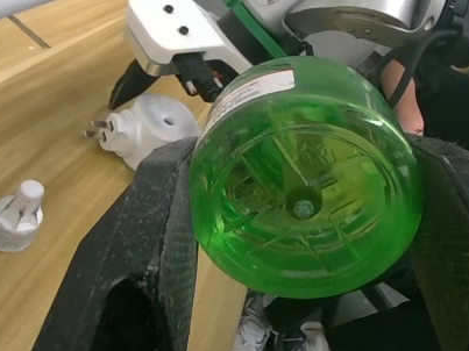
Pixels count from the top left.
nearer the camera, the translucent green bottle at column 305, row 185 or the small white cap at column 13, row 222 = the translucent green bottle
the translucent green bottle at column 305, row 185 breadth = 4 centimeters
